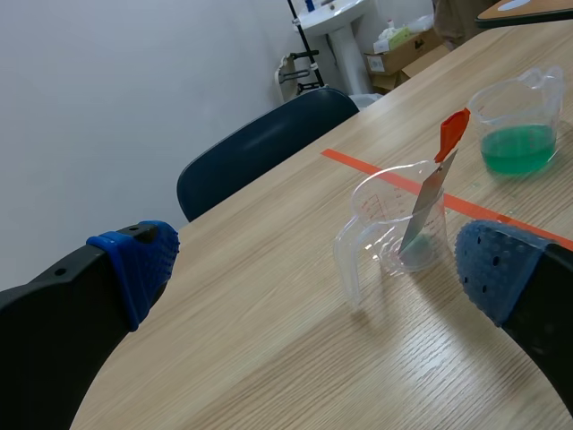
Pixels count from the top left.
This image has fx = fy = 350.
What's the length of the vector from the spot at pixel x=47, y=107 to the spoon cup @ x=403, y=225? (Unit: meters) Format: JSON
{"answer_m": 1.018}
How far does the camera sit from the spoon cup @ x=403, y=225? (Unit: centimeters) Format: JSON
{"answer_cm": 31.5}
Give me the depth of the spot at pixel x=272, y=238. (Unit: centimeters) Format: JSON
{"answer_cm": 52.5}
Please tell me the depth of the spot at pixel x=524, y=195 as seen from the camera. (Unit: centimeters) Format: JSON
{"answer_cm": 38.6}
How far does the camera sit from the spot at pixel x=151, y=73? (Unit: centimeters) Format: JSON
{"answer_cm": 127.4}
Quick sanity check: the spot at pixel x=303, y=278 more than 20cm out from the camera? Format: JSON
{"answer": true}
